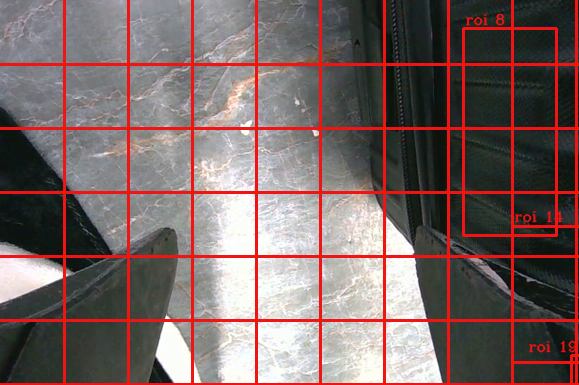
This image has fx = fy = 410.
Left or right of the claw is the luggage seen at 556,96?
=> right
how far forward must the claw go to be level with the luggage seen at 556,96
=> 0.9 cm
